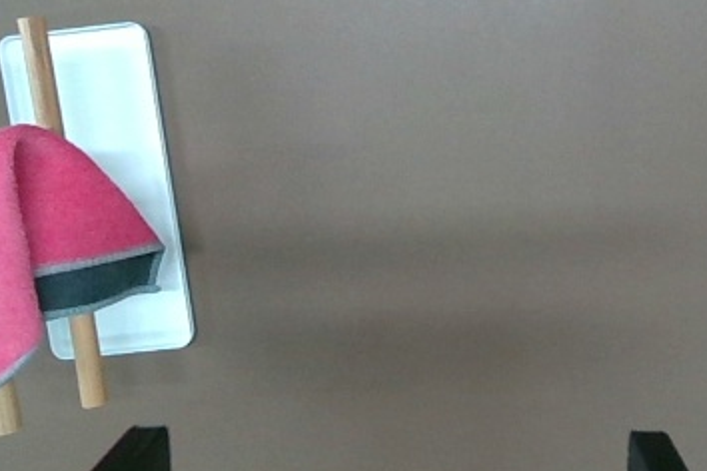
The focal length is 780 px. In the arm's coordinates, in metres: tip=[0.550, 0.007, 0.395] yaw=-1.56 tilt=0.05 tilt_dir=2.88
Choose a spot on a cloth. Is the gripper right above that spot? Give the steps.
Cloth: at (8, 234)
Where the gripper would land: (445, 161)
Gap right in the picture ≈ -0.236 m
Gap up in the picture ≈ -0.015 m
Picture right, in the arm's axes = (cos(yaw), sin(yaw)) = (cos(-1.56), sin(-1.56)) = (0.011, -1.000)
Picture up, in the arm's axes = (-sin(yaw), cos(yaw)) = (1.000, 0.011)
Move = gap right * picture right + gap up * picture up = -0.236 * (0.011, -1.000) + (-0.015) * (1.000, 0.011) = (-0.018, 0.236) m
Target = tip + move = (0.550, 0.007) + (-0.018, 0.236) = (0.532, 0.243) m
Length of the move = sqrt((-0.018)^2 + 0.236^2) = 0.237 m
Lined up (within 0.02 m)? 0.237 >= 0.02, so no
